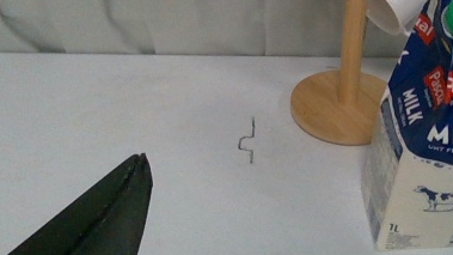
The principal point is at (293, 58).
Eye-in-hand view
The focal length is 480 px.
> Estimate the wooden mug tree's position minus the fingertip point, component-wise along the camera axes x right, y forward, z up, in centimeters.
3.6, 41.4, -2.8
